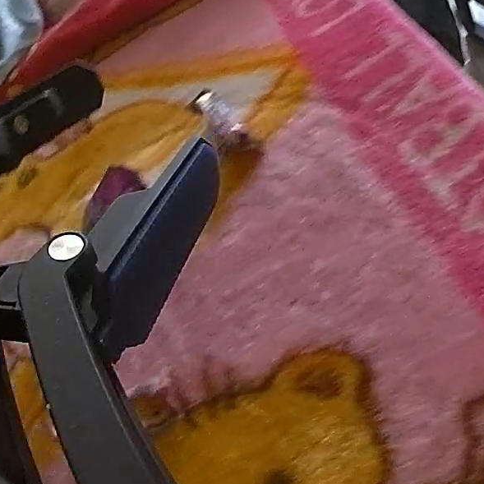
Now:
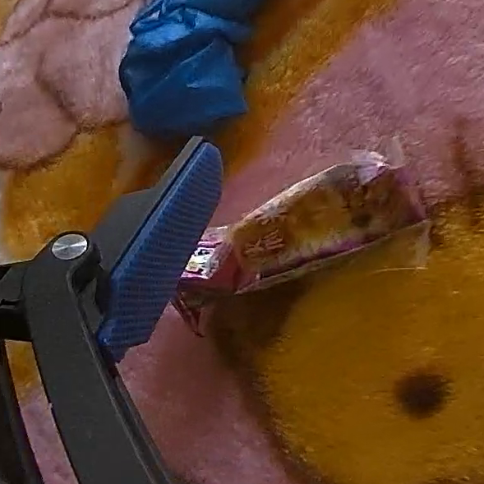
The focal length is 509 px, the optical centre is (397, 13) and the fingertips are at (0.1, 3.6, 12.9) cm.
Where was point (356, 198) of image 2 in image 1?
[151, 402]
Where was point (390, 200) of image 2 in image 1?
[164, 404]
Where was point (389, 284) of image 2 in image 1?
[175, 447]
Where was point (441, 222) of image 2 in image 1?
[195, 415]
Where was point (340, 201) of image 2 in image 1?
[144, 403]
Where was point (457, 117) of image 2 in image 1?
[205, 355]
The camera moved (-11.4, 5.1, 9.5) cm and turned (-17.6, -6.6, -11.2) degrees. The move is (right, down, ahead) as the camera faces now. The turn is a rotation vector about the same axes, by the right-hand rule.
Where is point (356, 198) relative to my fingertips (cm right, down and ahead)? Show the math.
In image 1: (151, 402)
Lens distortion: too large to triangulate
Depth by eye: about 13.6 cm
Right of the camera: about -1.1 cm
Down from the camera: about 5.2 cm
From the fingertips = (right, down, depth) - fingertips = (-1.1, 5.2, 13.6) - (0.1, 3.6, 12.9) = (-1.2, 1.6, 0.7) cm
Between the fingers? maybe
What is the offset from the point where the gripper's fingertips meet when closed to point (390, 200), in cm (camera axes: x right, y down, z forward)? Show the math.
In image 1: (164, 404)
Lens distortion: too large to triangulate
Depth by eye: about 13.2 cm
Right of the camera: about -0.2 cm
Down from the camera: about 5.1 cm
From the fingertips = (right, down, depth) - fingertips = (-0.2, 5.1, 13.2) - (0.1, 3.6, 12.9) = (-0.3, 1.5, 0.3) cm
Between the fingers? maybe
